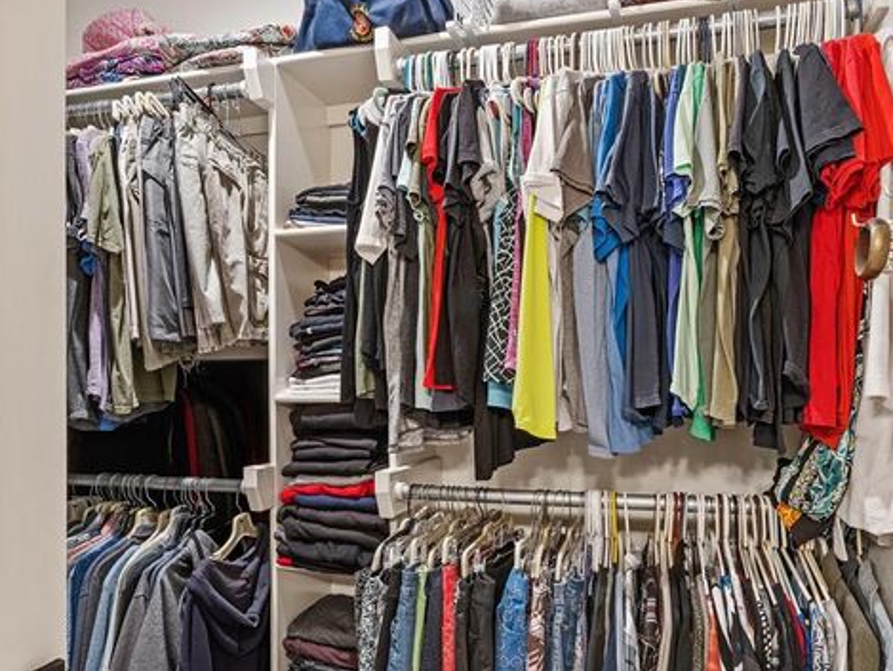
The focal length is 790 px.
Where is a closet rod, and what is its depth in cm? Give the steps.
Location: (760, 21)
Endpoints: (395, 63), (859, 6)
Apparent span = sqrt((859 - 395)**2 + (63 - 6)**2) = 467 px
True span ~ 82.1 cm
Depth = focal length * true span / apparent span = 790 * 82.1 / 467 = 138.9 cm
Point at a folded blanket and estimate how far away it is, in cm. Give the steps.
Location: (168, 52)
Endpoints: (67, 73), (294, 31)
Apparent span = sqrt((294 - 67)**2 + (73 - 31)**2) = 231 px
True span ~ 50.8 cm
Depth = focal length * true span / apparent span = 790 * 50.8 / 231 = 173.7 cm
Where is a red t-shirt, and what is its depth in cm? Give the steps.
Location: (844, 233)
Endpoints: (821, 439), (867, 35)
Apparent span = sqrt((867 - 821)**2 + (439 - 35)**2) = 407 px
True span ~ 61.5 cm
Depth = focal length * true span / apparent span = 790 * 61.5 / 407 = 119.4 cm
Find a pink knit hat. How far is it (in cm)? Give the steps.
Location: (119, 29)
Endpoints: (82, 39), (157, 21)
Apparent span = sqrt((157 - 82)**2 + (39 - 21)**2) = 77 px
True span ~ 17.9 cm
Depth = focal length * true span / apparent span = 790 * 17.9 / 77 = 183.6 cm
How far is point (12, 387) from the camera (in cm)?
72.2
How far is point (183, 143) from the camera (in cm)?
155.1
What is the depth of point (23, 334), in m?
0.734
